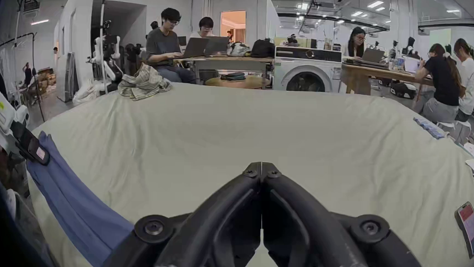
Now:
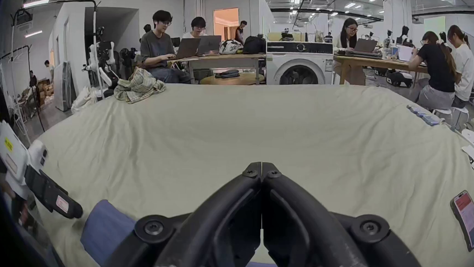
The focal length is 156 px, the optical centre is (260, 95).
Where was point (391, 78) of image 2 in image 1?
[395, 88]
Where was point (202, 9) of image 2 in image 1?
[209, 10]
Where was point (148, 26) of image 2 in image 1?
[155, 23]
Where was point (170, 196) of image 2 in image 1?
[179, 204]
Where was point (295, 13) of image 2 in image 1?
[301, 18]
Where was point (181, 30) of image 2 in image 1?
[187, 29]
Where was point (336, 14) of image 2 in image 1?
[342, 22]
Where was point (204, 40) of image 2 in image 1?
[212, 40]
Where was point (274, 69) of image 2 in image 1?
[281, 74]
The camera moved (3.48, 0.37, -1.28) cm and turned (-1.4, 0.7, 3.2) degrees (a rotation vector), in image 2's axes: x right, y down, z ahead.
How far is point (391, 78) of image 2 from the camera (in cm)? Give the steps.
In image 1: (395, 88)
Lens distortion: too large to triangulate
Depth by eye ≈ 300.0 cm
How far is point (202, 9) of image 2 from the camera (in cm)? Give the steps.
In image 1: (209, 10)
Lens distortion: too large to triangulate
Depth by eye ≈ 546.2 cm
